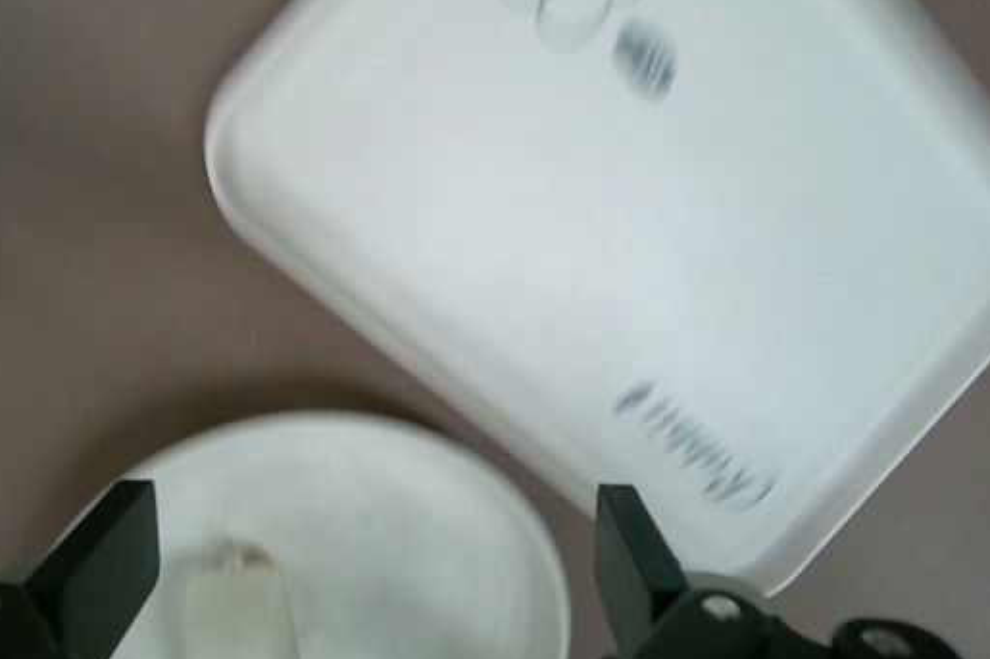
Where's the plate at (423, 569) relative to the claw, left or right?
Right, judging by the image.

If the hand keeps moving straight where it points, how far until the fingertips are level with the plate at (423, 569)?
Looks like 122 millimetres.

